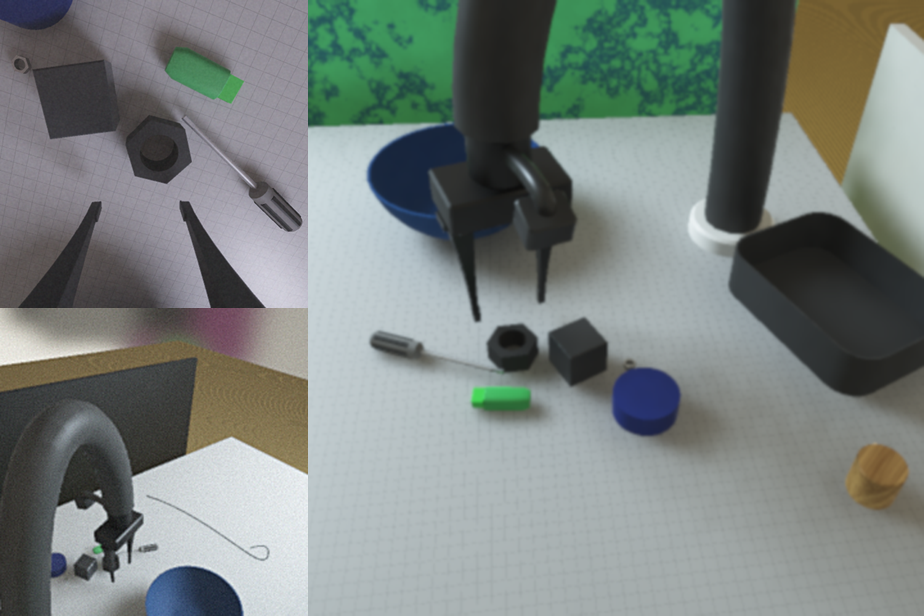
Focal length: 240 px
depth of the plug near (x=203, y=75) ... 0.144 m.
the screwdriver near (x=256, y=190) distance from lens ... 0.174 m.
the block near (x=78, y=99) depth ... 0.121 m.
the nut near (x=166, y=165) camera range ... 0.162 m.
distance from camera to the spot at (x=133, y=66) ... 0.152 m.
dist the block near (x=78, y=99) to the nut near (x=166, y=165) ... 0.073 m.
the spot at (x=63, y=155) depth (from camera) ... 0.168 m.
depth to the spot at (x=187, y=69) ... 0.142 m.
